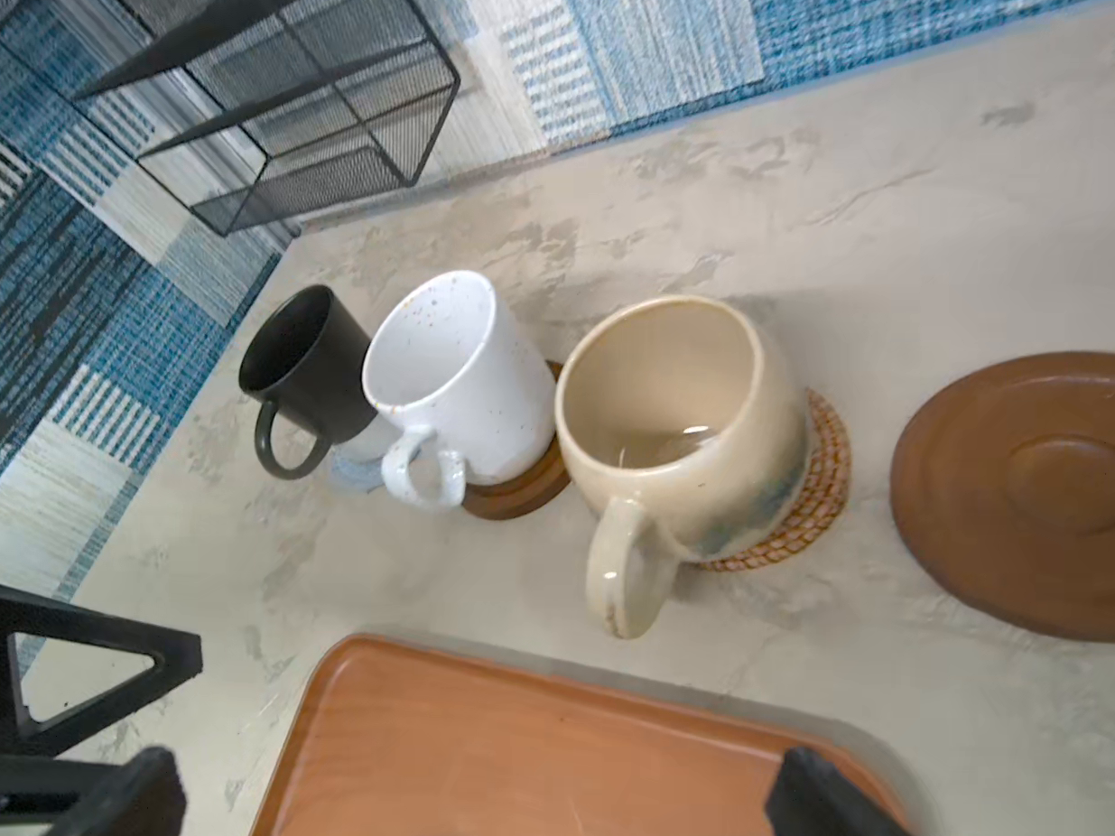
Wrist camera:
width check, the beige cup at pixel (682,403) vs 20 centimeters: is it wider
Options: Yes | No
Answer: No
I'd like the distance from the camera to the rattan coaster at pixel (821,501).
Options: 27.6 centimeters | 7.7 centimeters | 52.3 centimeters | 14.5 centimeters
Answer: 27.6 centimeters
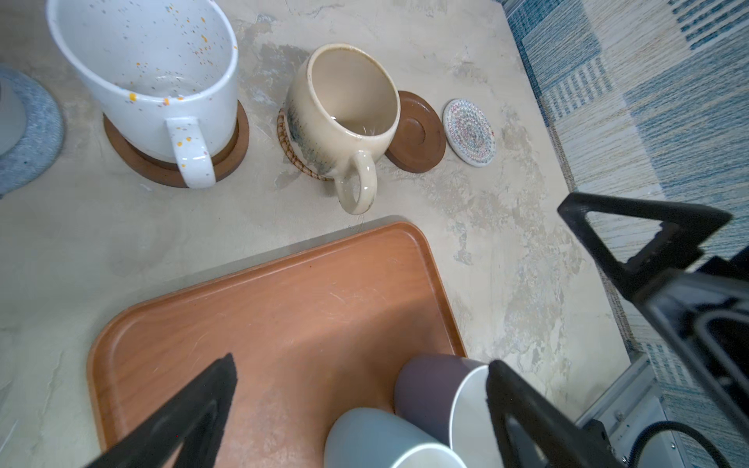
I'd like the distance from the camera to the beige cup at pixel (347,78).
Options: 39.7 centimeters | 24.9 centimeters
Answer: 24.9 centimeters
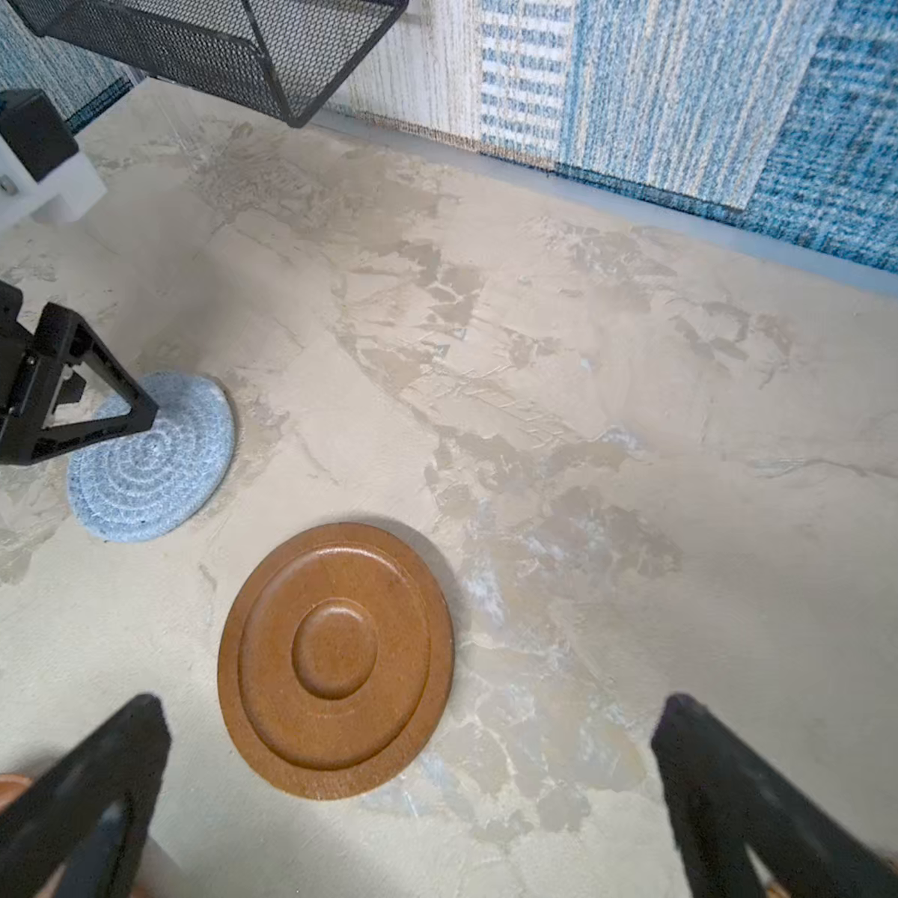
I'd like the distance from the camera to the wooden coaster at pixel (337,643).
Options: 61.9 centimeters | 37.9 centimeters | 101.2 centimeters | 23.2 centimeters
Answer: 23.2 centimeters
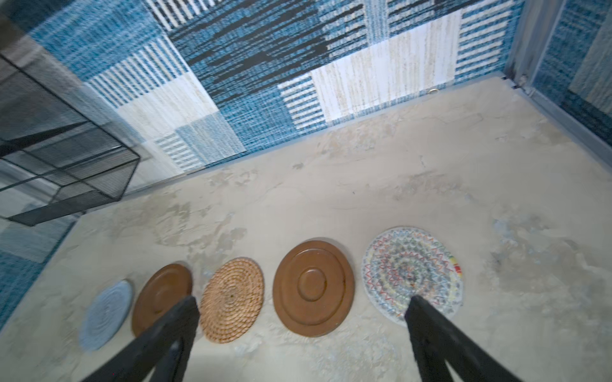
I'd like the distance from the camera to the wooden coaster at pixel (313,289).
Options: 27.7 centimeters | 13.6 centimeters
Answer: 27.7 centimeters
